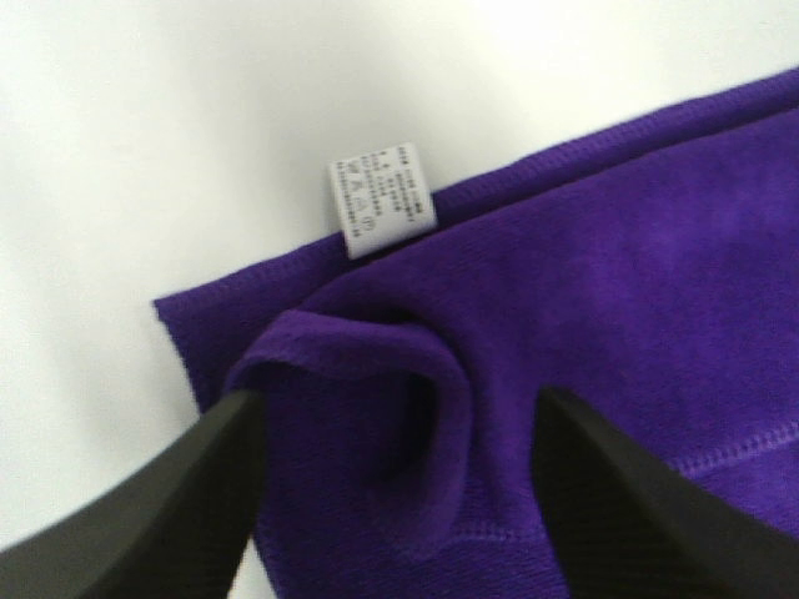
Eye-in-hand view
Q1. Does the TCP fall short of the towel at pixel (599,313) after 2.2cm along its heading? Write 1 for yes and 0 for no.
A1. 1

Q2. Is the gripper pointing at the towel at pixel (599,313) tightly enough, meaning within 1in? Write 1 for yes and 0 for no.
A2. 0

